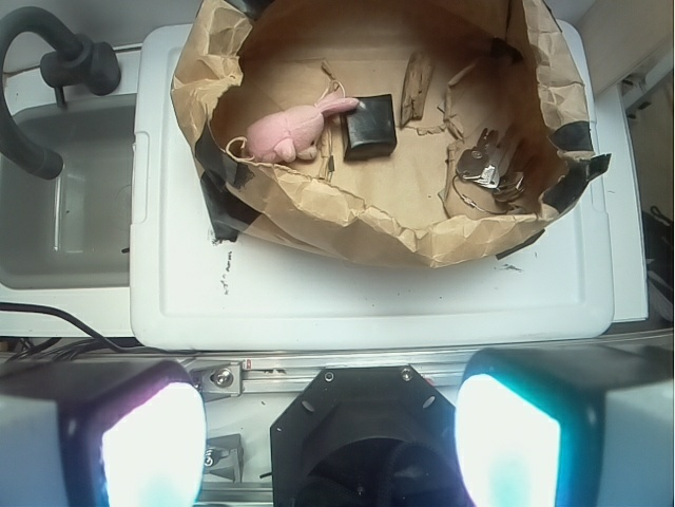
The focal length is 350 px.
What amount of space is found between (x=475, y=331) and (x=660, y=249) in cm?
19.5

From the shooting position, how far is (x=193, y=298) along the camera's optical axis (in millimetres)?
289

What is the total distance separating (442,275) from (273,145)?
0.17m

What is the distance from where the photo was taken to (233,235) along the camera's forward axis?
0.952 feet

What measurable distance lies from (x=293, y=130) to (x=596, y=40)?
0.920 feet

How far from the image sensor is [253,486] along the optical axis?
27.8 centimetres

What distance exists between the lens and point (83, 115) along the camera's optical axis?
0.33 metres

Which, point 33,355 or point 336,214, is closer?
point 336,214

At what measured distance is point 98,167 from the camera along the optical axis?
34.1 cm

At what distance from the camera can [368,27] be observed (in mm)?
293

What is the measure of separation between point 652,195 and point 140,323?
47.1 cm

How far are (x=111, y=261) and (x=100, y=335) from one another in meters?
0.08

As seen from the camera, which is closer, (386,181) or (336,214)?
(336,214)

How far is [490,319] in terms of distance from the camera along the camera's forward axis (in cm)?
28.3

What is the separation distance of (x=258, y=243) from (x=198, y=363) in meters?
0.11

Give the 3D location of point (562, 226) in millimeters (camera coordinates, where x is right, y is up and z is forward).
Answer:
(208, 28, 289)

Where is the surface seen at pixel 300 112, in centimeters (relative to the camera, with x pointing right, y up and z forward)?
(-1.6, 11.2, 26.6)

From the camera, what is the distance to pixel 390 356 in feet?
0.93

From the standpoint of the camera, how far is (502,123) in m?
0.29

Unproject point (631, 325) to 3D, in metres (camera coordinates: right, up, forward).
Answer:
(0.273, -0.059, 0.282)
